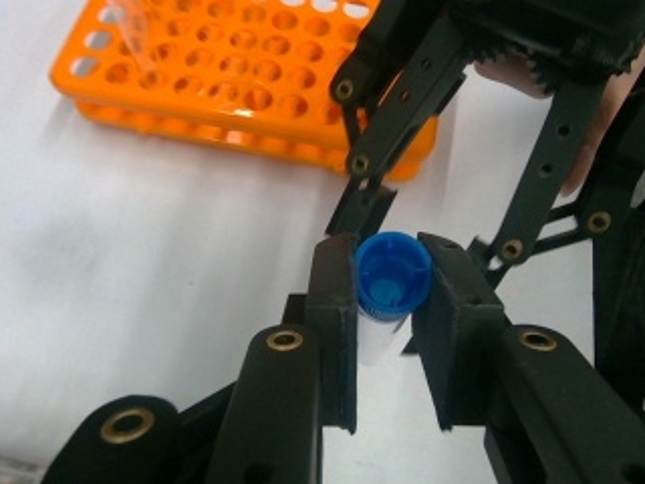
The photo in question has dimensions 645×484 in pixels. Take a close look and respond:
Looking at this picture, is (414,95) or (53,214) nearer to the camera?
(414,95)

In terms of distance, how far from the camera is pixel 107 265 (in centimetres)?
28.3

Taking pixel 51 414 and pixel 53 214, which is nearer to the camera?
pixel 51 414

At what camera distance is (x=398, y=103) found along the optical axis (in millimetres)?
128

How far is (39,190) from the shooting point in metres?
0.301

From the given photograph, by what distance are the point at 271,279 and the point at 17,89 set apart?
24.1cm

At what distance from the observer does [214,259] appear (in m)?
0.284

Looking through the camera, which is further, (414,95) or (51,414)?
(51,414)

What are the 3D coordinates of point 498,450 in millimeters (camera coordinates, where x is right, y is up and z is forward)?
(27, -33, 66)

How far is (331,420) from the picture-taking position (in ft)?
0.261

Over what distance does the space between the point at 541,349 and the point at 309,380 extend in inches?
1.42

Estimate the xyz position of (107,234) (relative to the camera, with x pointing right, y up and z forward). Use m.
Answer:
(-0.140, 0.005, 0.290)

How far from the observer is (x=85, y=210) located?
0.970 ft

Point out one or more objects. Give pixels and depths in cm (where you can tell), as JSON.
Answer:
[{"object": "blue-capped tube", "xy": [392, 293]}, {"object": "orange rack", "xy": [228, 81], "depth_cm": 27.5}]

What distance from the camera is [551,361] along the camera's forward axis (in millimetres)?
63

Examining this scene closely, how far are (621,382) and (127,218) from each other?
0.415m

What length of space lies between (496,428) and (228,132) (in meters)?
0.263

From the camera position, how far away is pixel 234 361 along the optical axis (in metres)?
0.262
